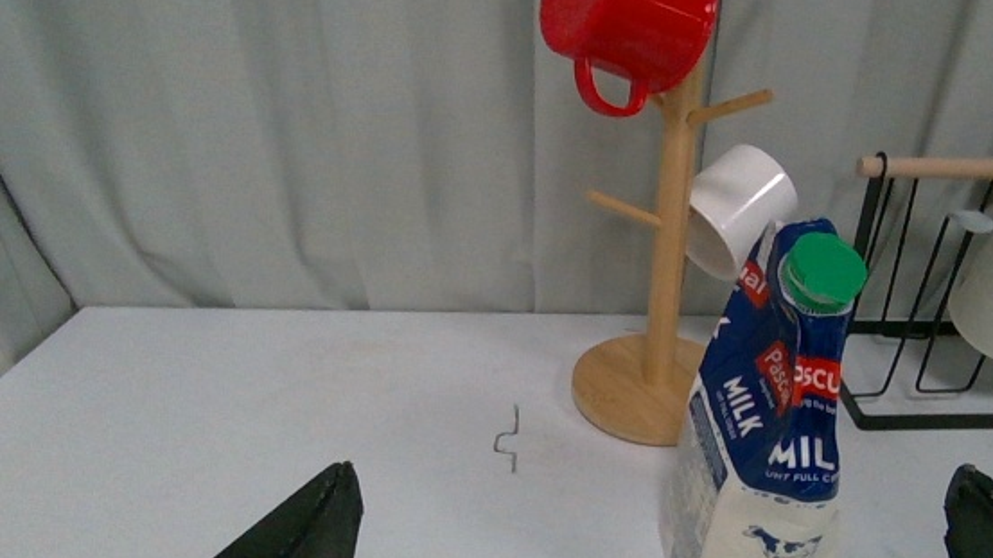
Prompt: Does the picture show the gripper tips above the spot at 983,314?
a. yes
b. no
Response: b

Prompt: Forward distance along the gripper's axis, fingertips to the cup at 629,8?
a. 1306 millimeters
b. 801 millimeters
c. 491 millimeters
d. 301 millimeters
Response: d

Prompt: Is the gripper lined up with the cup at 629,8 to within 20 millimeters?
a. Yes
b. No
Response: b

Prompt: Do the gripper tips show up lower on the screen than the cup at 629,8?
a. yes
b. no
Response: a

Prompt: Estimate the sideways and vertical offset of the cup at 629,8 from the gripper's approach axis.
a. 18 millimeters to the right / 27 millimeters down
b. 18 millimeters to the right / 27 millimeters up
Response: b

